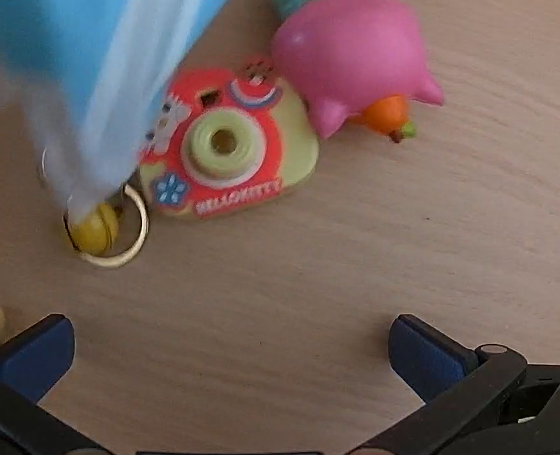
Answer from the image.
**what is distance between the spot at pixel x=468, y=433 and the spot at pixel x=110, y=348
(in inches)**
4 inches

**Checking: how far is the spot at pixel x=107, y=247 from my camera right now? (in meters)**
0.13 meters

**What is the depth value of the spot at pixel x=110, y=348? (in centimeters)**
14 centimeters

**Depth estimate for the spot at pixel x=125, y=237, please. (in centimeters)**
14 centimeters

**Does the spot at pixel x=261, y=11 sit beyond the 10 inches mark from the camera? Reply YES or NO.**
NO

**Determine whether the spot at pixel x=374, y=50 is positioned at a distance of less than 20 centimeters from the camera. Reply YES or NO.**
YES

